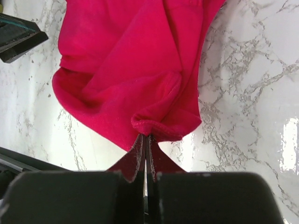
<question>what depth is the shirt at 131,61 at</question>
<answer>212 mm</answer>
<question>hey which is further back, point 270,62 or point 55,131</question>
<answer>point 55,131</answer>
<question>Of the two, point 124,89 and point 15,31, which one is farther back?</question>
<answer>point 15,31</answer>
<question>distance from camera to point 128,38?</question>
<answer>209 mm</answer>
